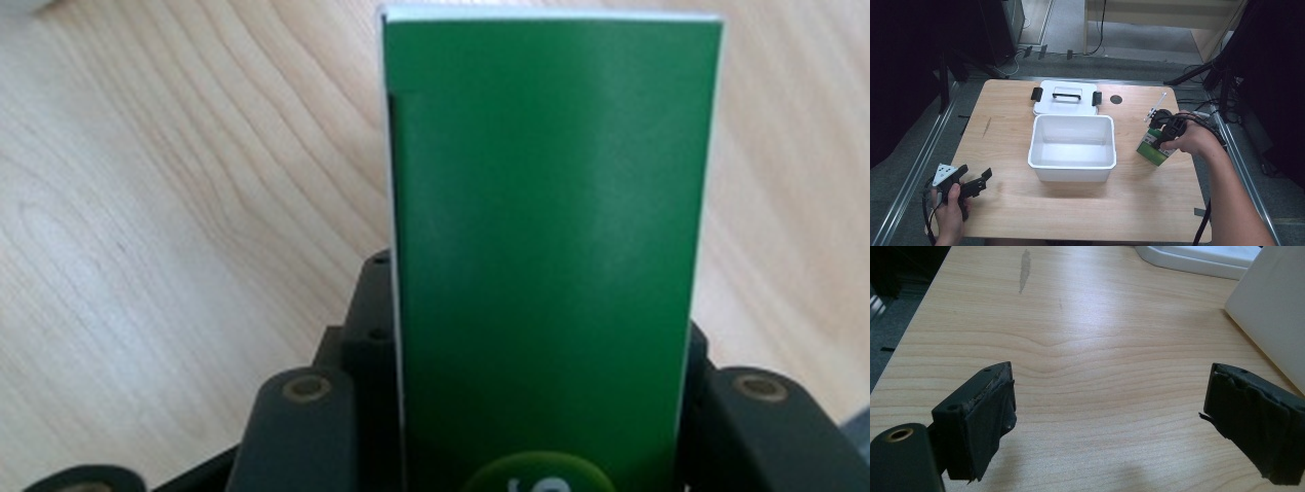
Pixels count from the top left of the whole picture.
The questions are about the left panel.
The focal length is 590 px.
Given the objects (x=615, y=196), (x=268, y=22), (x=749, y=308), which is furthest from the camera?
(x=749, y=308)

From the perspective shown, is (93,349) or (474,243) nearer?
(474,243)

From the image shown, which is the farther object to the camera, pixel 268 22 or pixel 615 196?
pixel 268 22

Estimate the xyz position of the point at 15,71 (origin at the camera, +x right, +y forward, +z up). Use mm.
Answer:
(-141, 203, 58)

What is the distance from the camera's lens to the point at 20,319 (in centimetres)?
21.4

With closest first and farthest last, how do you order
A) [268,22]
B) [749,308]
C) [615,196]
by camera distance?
[615,196]
[268,22]
[749,308]

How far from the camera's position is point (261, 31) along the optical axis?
8.08 inches

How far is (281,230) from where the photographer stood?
0.215 metres

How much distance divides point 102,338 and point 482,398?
0.195 m

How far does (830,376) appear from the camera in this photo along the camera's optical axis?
0.237 meters

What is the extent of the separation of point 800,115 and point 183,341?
0.246 metres

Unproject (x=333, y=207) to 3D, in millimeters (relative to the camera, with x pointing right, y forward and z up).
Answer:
(-37, 215, 14)

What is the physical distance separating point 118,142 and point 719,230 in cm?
22.2

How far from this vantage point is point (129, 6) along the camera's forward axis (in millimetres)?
202

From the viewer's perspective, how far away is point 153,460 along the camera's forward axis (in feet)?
0.735

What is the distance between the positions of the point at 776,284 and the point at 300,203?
18.7cm

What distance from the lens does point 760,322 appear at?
0.231 metres

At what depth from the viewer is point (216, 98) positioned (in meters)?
0.208

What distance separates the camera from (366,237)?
0.217m

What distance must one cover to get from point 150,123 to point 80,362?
3.60 inches

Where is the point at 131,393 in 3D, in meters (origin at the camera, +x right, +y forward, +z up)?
(-0.112, 0.220, -0.055)

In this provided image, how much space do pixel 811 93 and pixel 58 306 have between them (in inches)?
11.35

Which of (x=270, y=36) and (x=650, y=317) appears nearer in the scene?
(x=650, y=317)
